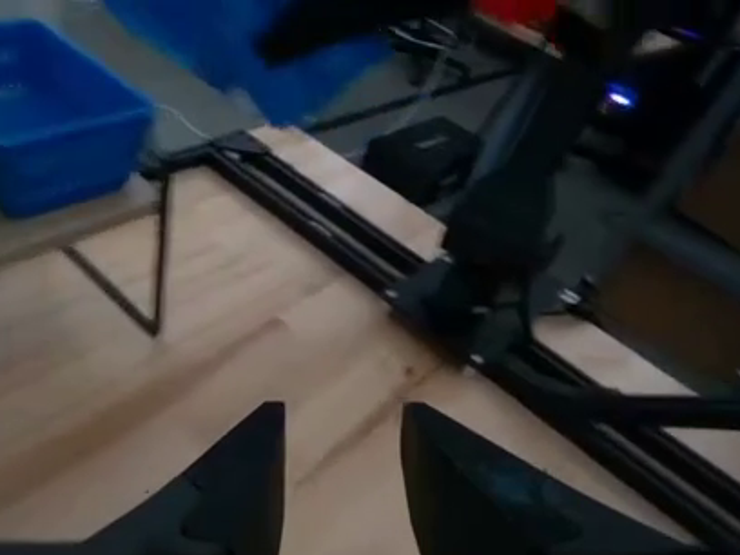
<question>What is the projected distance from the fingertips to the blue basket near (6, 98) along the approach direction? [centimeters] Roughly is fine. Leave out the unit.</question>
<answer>38</answer>
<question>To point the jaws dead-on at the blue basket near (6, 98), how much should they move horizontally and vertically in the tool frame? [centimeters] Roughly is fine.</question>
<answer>left: 23, up: 7</answer>
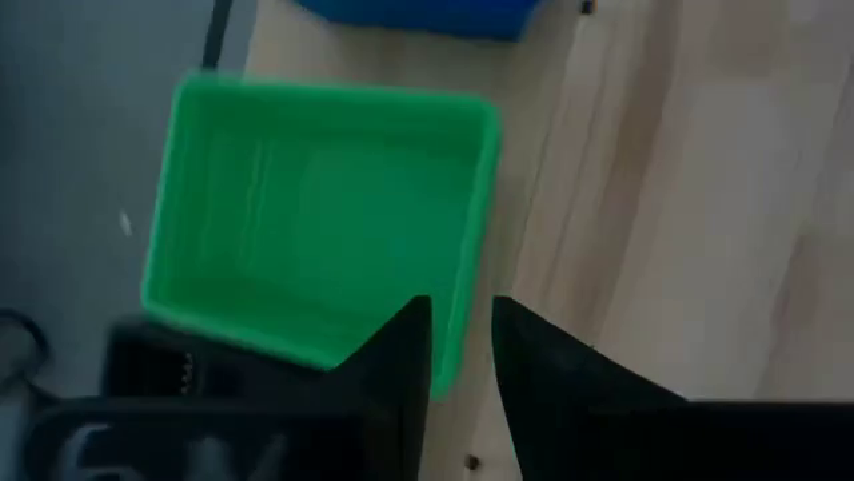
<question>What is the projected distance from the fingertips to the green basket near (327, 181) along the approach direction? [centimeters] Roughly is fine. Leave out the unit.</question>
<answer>13</answer>
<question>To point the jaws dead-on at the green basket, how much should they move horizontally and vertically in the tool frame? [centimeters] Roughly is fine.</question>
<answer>left: 7, up: 1</answer>
